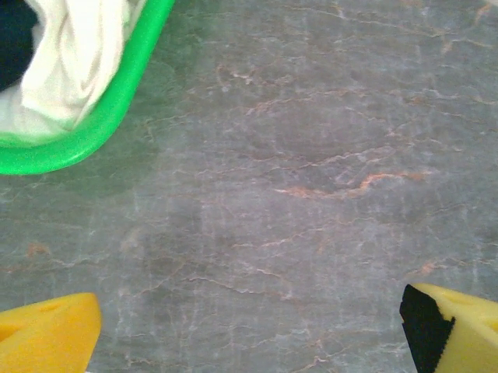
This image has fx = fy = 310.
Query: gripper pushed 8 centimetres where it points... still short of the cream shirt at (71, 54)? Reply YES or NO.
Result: YES
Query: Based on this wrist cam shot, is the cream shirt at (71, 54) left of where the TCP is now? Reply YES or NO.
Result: YES
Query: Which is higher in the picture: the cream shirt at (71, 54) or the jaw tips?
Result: the cream shirt at (71, 54)
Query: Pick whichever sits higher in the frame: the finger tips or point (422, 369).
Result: the finger tips
